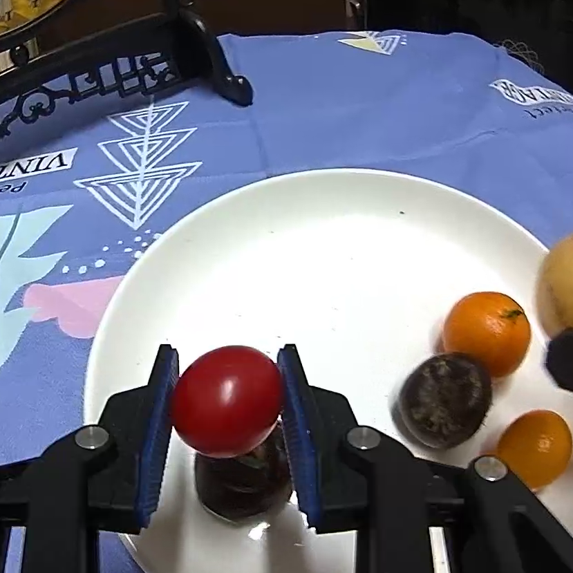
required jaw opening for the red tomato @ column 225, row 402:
0.026 m
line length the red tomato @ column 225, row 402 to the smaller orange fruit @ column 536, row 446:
0.132 m
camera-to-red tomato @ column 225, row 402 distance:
0.096 m
